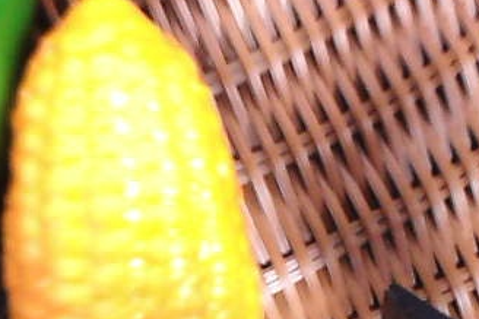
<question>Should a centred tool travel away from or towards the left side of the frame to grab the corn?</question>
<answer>towards</answer>
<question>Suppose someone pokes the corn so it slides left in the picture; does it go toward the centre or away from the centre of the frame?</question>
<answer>away from the centre</answer>
